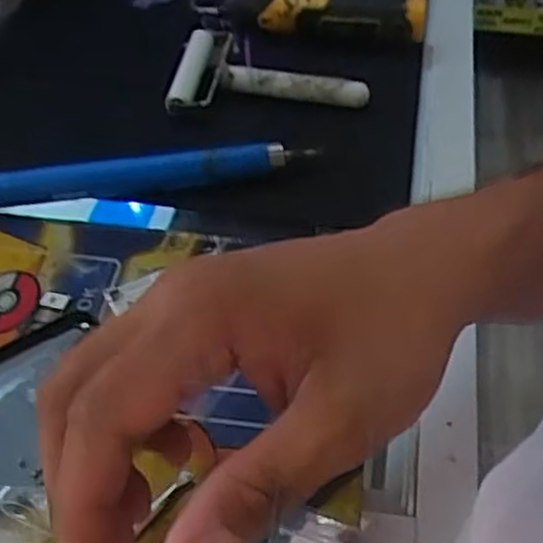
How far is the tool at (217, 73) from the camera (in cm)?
47.7
